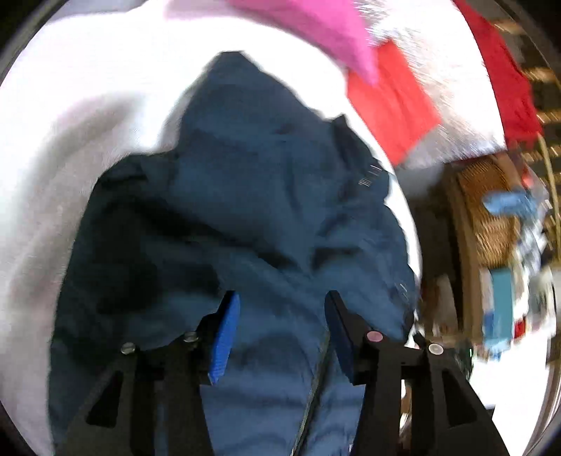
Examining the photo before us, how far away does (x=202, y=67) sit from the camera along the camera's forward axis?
0.531 ft

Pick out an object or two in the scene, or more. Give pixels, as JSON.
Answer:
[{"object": "white bedcover", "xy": [70, 140]}, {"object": "navy jacket", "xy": [245, 218]}]

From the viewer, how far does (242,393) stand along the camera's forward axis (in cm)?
14.2

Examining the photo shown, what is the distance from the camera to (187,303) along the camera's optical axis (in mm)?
126

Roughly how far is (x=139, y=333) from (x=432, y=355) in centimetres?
14.9

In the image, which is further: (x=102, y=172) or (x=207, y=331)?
(x=102, y=172)

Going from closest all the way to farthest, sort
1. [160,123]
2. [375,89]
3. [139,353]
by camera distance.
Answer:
[139,353]
[160,123]
[375,89]

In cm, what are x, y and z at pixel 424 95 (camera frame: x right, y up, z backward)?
(55.0, 55.7, -54.0)

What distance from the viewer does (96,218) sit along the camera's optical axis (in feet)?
0.312

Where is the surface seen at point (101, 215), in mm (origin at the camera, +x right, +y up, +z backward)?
(-109, 16, -98)

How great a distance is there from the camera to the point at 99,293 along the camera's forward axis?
0.090m

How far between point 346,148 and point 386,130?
1.505ft

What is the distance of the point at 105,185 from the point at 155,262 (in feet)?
0.205

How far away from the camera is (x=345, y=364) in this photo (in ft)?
0.238

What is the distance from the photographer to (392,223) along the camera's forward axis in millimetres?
376

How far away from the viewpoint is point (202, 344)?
0.232ft

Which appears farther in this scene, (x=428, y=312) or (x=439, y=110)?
(x=428, y=312)

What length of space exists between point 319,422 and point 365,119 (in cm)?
72.2
